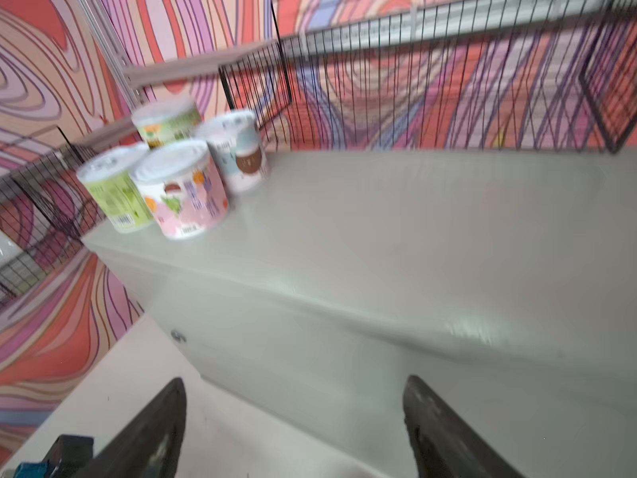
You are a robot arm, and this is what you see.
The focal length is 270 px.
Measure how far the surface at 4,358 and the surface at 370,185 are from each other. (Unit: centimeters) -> 75.2 cm
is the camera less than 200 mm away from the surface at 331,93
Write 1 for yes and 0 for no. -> 0
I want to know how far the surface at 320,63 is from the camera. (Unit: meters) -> 0.442 m
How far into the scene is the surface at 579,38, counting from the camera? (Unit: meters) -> 0.332 m
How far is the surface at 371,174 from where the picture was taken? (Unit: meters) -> 0.280 m
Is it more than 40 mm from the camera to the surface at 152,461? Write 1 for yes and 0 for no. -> 1
